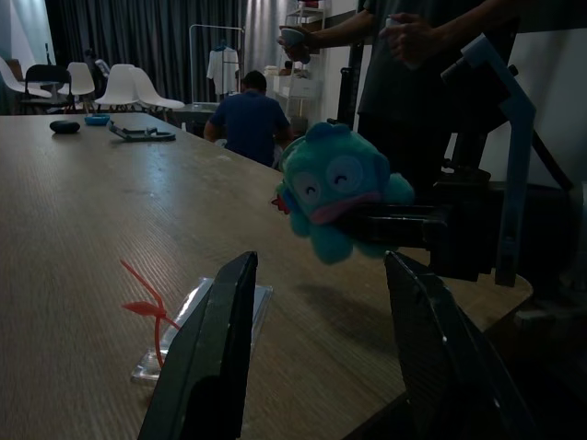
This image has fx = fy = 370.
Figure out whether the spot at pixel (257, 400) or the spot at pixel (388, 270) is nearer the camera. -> The spot at pixel (388, 270) is in front.
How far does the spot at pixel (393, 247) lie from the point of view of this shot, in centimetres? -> 25.1 cm, roughly.
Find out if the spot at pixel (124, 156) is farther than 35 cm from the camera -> Yes
